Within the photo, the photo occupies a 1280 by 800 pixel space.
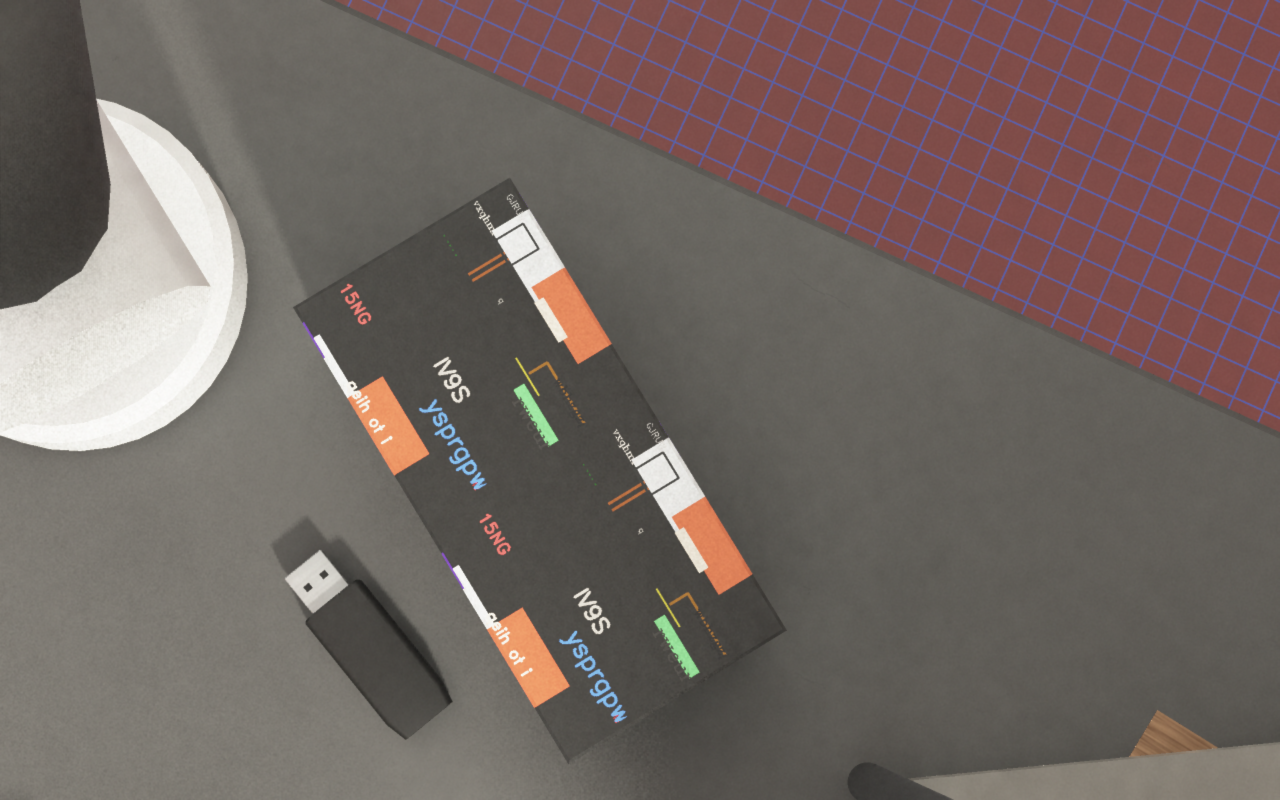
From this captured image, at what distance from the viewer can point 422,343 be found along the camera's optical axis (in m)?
0.624

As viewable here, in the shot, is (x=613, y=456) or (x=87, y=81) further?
(x=613, y=456)

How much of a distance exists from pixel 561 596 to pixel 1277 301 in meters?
1.006

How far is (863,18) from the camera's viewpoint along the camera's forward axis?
155.4 cm

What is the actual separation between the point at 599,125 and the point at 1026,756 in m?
0.200

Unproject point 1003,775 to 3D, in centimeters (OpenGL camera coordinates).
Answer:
(9.3, -9.6, -68.7)

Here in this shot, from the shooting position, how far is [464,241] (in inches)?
24.66

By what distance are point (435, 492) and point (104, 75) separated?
0.550ft

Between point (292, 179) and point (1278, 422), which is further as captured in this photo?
point (1278, 422)

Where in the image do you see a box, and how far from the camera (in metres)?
[539, 470], 0.622 metres

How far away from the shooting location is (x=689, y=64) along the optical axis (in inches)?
61.03

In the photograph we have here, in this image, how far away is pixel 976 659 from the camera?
0.699 m

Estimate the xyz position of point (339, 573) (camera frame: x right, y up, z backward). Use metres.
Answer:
(-0.078, -0.045, -0.692)

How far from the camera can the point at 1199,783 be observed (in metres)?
0.688

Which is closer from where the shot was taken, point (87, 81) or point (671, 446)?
point (87, 81)

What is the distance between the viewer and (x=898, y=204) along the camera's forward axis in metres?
1.545

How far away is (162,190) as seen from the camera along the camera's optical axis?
671 mm

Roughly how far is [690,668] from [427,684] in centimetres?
9.6
